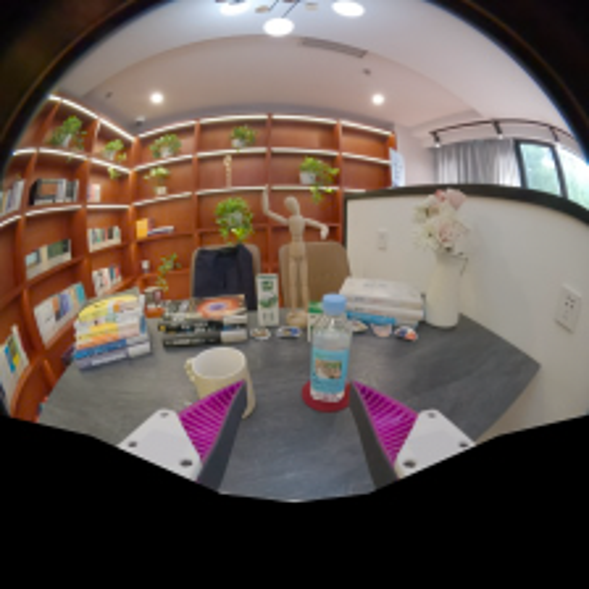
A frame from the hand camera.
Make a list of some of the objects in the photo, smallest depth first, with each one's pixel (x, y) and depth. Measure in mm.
1. clear plastic water bottle: [332, 335], 293 mm
2. white mug: [214, 369], 331 mm
3. white flower vase: [443, 290], 522 mm
4. small white box: [266, 285], 562 mm
5. book: [211, 308], 585 mm
6. book: [382, 293], 593 mm
7. wooden mannequin figure: [298, 314], 617 mm
8. dark jacket: [230, 269], 1122 mm
9. beige chair: [327, 261], 1226 mm
10. green potted plant: [166, 145], 1809 mm
11. green potted plant: [159, 174], 1941 mm
12. green potted plant: [240, 135], 1953 mm
13. green potted plant: [314, 174], 2211 mm
14. green potted plant: [235, 216], 2213 mm
15. green potted plant: [166, 264], 2344 mm

